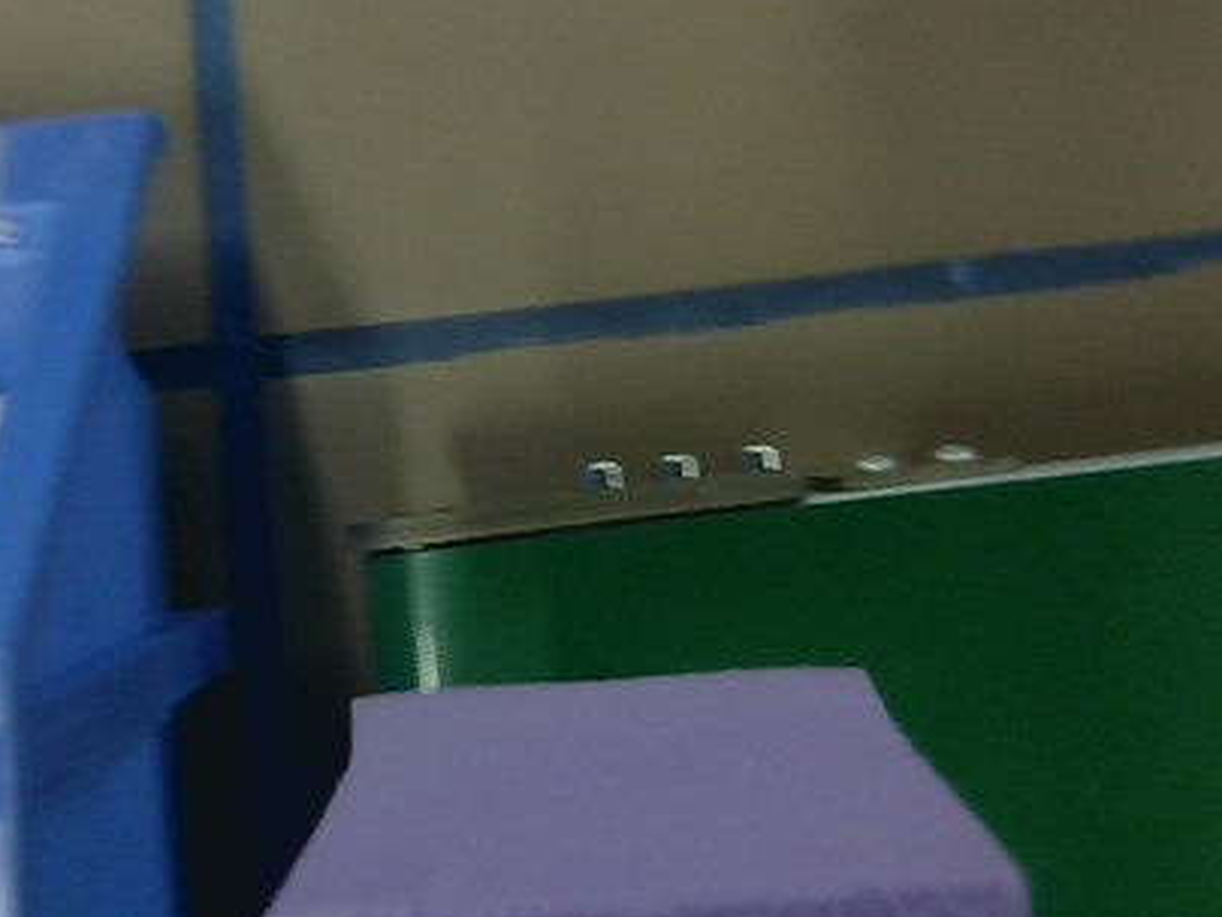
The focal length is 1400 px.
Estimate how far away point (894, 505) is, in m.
0.254
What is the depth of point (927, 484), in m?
0.256
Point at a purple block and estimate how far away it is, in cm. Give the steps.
Pixel: (659, 891)
Edges: (288, 886), (1024, 886)
Size in pixels = 1024 − 288 = 736 px
Physical size ≈ 6.1 cm
Depth = focal length × physical size ÷ size in pixels = 1400 × 6.1 ÷ 736 = 11.6 cm
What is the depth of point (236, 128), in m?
0.327
